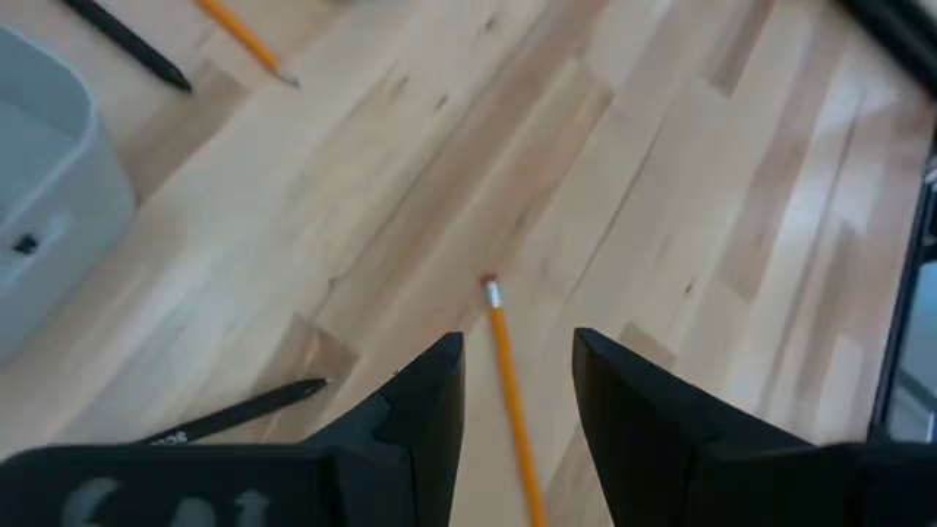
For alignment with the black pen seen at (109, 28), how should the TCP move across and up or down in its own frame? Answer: It's 7.7 in left and 3.5 in up in the gripper's frame.
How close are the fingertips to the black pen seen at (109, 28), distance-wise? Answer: Around 10.7 in, I'd say.
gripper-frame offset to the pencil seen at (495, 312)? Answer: The fingertips will meet the pencil seen at (495, 312) after a gripper-frame move of 0.1 in right, 2.6 in down and 6.2 in forward.
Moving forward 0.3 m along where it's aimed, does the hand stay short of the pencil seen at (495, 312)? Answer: no
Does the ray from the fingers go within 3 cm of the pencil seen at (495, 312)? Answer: no
